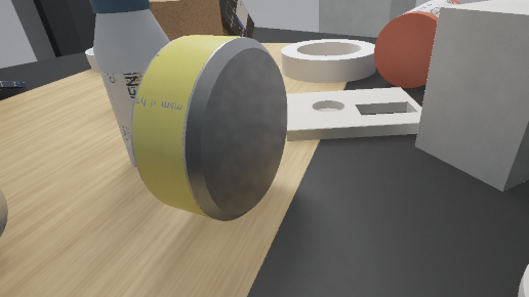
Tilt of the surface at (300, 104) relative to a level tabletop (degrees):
0
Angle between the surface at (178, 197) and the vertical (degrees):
17
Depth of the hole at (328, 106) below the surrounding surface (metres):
0.007
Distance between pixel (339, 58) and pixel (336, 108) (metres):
0.089
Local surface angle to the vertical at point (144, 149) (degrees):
13
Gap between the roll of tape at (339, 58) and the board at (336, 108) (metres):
0.053
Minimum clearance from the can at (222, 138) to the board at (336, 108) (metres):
0.041
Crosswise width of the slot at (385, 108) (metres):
0.024
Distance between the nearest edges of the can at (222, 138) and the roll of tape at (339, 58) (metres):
0.176
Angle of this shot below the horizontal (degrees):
27
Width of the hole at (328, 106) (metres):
0.027
